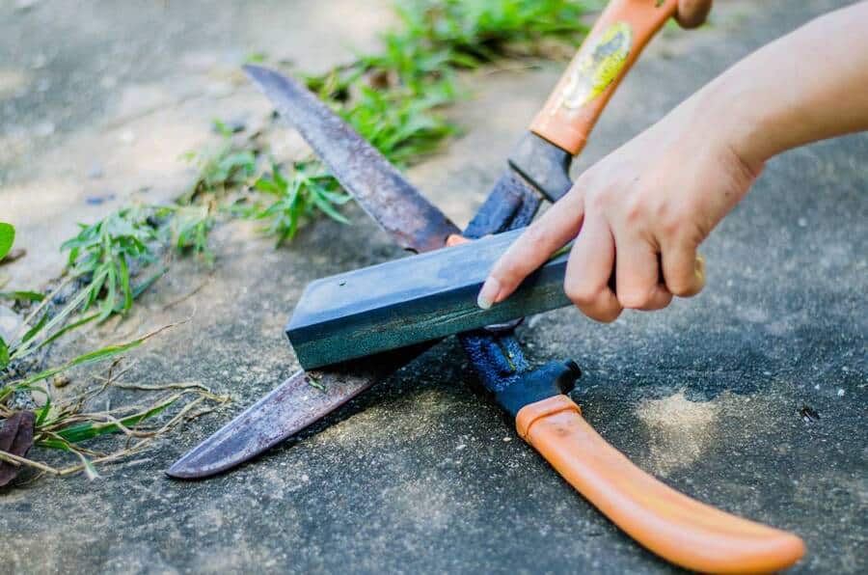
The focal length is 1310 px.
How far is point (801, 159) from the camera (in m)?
1.005
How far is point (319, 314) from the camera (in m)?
0.715
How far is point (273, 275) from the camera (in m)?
0.916
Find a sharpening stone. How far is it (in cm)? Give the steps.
Pixel: (414, 302)
Opposite edges: (286, 331), (564, 267)
Span in the image = √((564 − 286)² + (331 − 267)²) = 285 px
Actual span ≈ 15.5 cm
Distance from the camera = focal length × actual span ÷ span in the image = 1310 × 15.5 ÷ 285 = 71.2 cm
